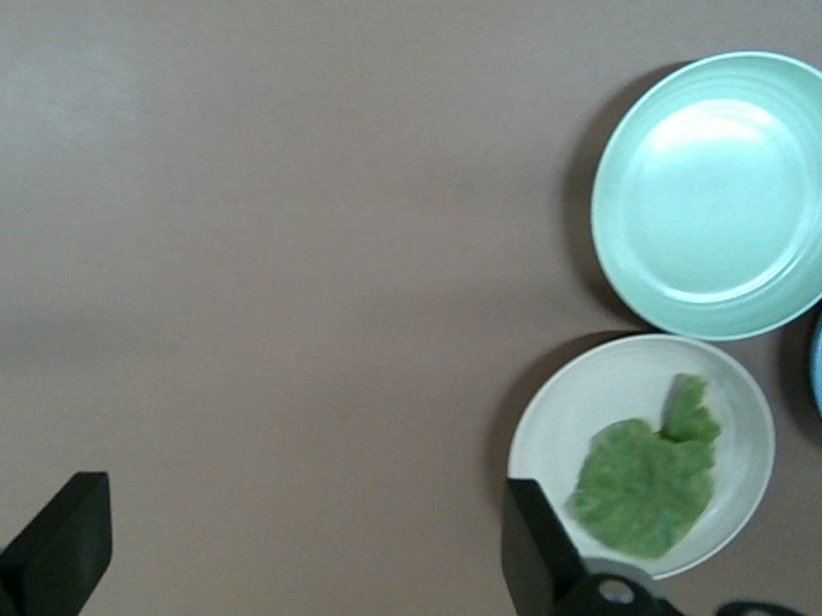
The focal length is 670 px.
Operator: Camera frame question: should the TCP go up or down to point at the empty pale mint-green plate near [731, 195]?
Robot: I'd say up.
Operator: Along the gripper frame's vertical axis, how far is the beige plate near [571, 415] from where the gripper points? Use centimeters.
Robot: In the gripper's frame, the vertical correction needed to align with the beige plate near [571, 415] is 8.3 centimeters down.
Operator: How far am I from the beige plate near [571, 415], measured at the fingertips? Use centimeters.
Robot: Estimated at 37.8 centimeters.
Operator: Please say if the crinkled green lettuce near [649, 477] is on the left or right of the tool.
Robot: I'd say right.
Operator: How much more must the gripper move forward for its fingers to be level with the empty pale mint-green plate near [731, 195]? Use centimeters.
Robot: The empty pale mint-green plate near [731, 195] is 31.1 centimeters ahead.
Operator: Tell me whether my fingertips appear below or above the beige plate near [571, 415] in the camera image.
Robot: In the camera image, the fingertips are below the beige plate near [571, 415].
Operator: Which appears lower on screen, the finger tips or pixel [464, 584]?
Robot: Pixel [464, 584] is lower in the image.
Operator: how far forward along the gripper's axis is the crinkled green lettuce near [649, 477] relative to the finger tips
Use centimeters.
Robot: About 32.6 centimeters along the axis.
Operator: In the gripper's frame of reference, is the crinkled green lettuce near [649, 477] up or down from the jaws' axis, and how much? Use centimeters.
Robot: The gripper's vertical error to the crinkled green lettuce near [649, 477], expressed in its own frame, is 13.2 centimeters down.
